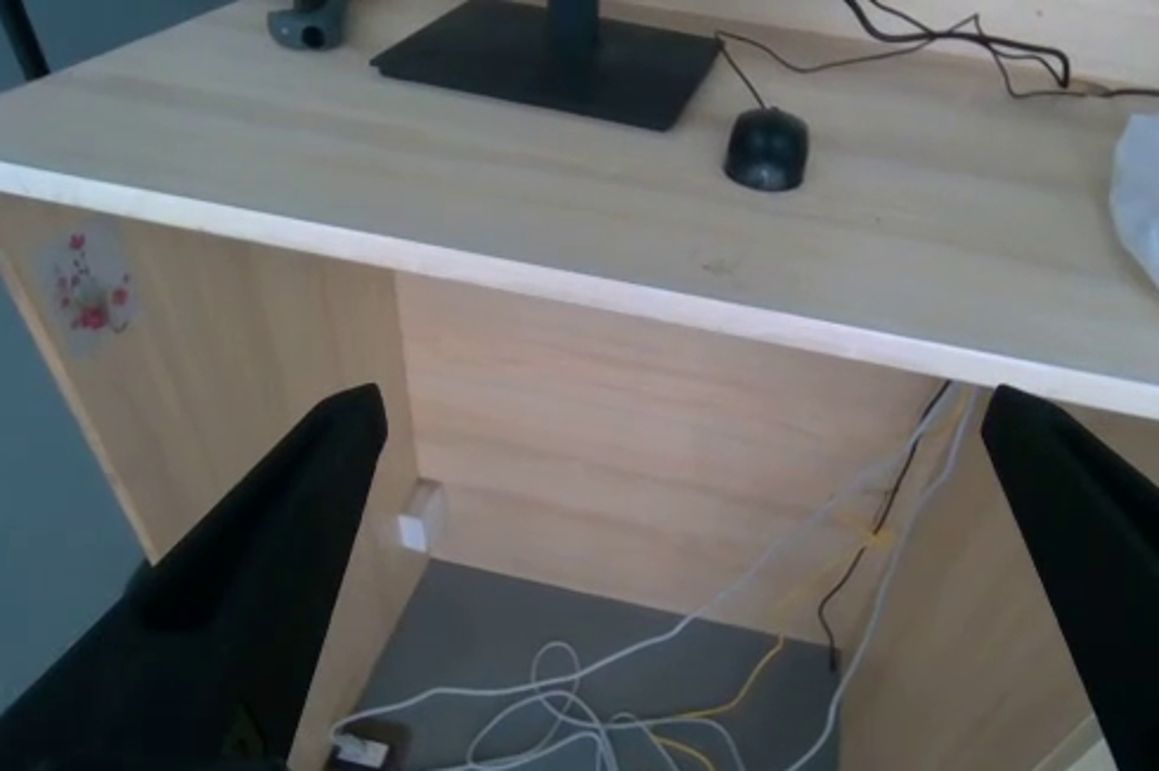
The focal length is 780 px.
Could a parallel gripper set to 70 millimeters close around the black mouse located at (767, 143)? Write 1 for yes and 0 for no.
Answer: 1
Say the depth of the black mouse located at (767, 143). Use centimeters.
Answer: 46 centimeters
